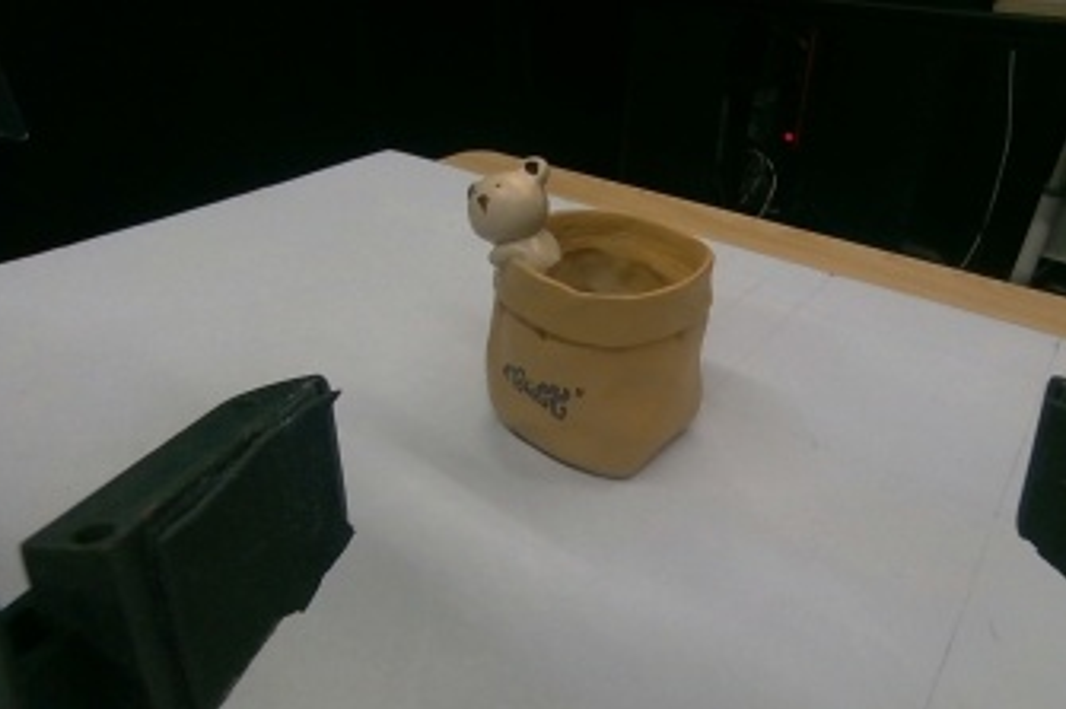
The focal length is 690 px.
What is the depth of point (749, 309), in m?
0.370
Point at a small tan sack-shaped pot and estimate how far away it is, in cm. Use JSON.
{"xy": [596, 319], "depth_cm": 21.9}
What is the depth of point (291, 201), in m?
0.485
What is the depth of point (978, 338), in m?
0.349
